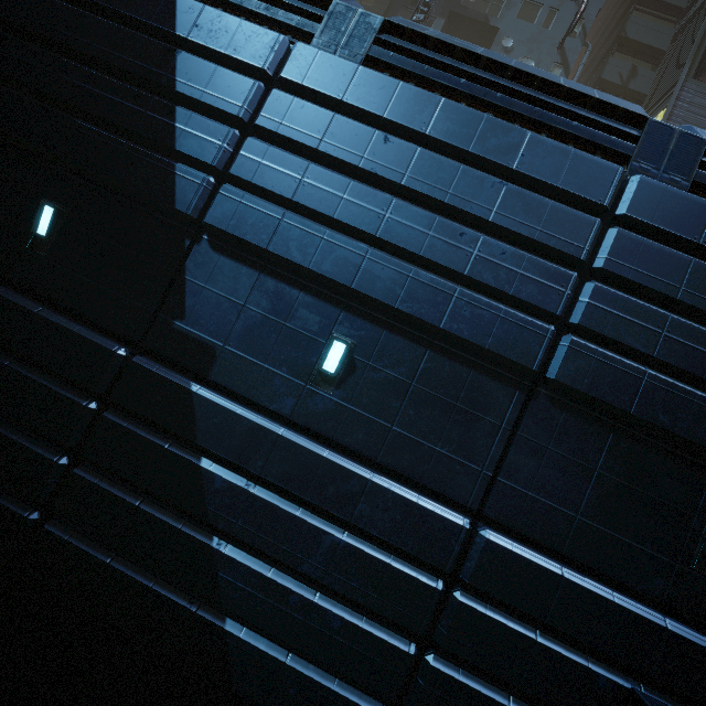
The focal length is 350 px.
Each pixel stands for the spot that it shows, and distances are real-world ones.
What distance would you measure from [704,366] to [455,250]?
3.99 meters

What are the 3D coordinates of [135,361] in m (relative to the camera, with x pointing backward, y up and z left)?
(-5.58, -0.13, 3.45)

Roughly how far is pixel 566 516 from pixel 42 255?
948 cm

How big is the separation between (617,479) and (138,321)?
25.9 feet

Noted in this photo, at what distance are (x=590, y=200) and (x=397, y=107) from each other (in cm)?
341

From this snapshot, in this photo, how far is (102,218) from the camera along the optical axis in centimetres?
608

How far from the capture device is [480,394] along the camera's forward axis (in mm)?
5480

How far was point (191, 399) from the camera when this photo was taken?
5.47 meters

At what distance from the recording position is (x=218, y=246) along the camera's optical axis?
19.5ft

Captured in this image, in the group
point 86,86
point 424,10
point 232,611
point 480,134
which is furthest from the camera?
point 424,10

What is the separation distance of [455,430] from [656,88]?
26120 mm

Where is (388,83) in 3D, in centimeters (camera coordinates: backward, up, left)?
(-586, 447, -59)

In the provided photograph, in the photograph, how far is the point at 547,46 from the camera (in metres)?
19.3

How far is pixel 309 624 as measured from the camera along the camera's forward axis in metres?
5.06

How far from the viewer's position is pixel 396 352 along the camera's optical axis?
561cm

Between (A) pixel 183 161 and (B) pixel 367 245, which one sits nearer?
(B) pixel 367 245

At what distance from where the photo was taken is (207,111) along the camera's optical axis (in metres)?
6.06

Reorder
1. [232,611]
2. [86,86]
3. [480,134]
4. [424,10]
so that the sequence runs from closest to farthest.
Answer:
[232,611] < [480,134] < [86,86] < [424,10]

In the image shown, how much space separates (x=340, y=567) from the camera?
512 centimetres

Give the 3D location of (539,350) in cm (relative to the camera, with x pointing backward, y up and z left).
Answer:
(-530, 4, -281)

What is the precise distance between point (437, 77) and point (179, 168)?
189 inches

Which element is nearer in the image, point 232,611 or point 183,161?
point 232,611
